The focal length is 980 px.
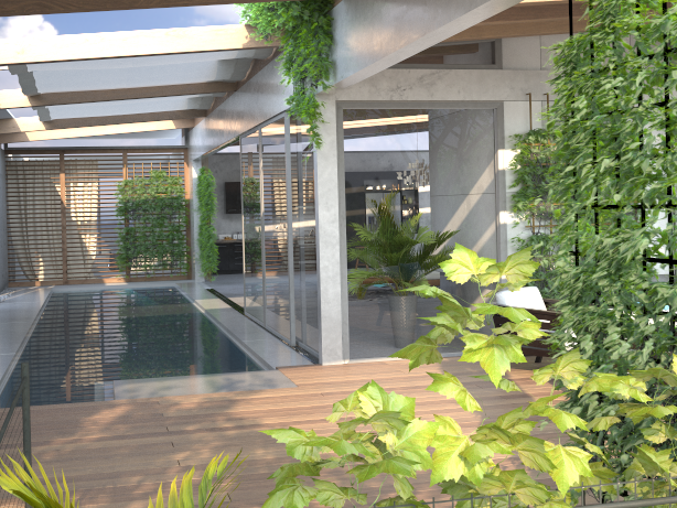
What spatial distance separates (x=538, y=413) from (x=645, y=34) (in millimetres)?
2456

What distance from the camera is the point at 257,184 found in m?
13.4

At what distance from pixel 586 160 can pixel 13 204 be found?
19403 mm

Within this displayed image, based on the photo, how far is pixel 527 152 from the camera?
1016cm

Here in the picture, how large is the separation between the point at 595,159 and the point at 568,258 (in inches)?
22.0

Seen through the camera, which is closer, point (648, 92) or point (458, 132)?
point (648, 92)

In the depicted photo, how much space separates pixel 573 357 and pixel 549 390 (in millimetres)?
5950

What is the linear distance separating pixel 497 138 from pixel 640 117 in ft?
20.1

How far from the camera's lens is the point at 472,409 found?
2.22 m

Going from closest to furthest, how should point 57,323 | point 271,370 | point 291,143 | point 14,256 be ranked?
point 271,370 → point 291,143 → point 57,323 → point 14,256

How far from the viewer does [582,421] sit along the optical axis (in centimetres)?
241

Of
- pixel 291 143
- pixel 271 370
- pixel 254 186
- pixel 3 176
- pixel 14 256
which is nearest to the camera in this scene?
pixel 271 370

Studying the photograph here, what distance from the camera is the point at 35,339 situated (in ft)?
43.0

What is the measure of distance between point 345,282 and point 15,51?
4250mm

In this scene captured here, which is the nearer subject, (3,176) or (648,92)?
(648,92)

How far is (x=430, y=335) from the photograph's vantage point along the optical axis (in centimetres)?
243

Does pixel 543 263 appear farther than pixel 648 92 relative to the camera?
Yes

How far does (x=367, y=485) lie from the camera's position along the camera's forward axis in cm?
560

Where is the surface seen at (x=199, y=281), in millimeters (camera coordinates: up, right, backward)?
(-615, -3143, -22081)

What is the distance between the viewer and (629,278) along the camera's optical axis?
4209 mm

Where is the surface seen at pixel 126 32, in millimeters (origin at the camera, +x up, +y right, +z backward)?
(2400, -2299, -10486)

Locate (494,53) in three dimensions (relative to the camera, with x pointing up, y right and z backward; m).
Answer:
(2.11, 1.64, -10.18)

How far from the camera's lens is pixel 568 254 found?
480 centimetres
